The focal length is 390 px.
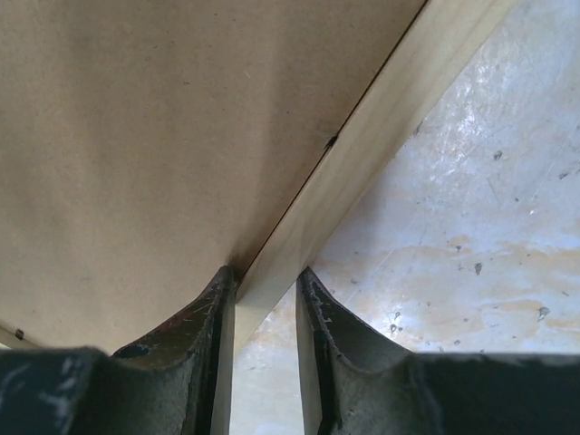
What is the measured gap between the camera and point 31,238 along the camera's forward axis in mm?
167

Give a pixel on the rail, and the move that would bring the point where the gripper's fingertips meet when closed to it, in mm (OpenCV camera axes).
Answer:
(374, 126), offset (31, -47, -39)

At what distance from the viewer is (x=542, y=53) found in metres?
0.100

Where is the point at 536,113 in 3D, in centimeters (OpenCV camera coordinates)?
(6.7, -2.8, 10.7)

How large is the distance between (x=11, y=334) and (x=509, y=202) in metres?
0.251

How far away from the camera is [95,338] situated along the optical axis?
0.193 meters

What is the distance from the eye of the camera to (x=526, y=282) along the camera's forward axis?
0.135 metres

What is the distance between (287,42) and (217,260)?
0.083 m

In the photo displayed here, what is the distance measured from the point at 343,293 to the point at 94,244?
0.104 metres

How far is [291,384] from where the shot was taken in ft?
0.620

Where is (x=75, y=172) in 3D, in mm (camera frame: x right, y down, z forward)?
(-80, -17, 143)

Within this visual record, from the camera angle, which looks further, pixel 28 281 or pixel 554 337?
pixel 28 281

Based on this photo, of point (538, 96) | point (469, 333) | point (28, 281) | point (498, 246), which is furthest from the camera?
point (28, 281)

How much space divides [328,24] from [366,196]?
54 millimetres

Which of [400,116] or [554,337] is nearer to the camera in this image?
[400,116]

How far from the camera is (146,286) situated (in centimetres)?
16.7

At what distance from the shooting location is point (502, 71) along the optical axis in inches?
4.09

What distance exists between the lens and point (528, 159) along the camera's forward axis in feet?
0.374
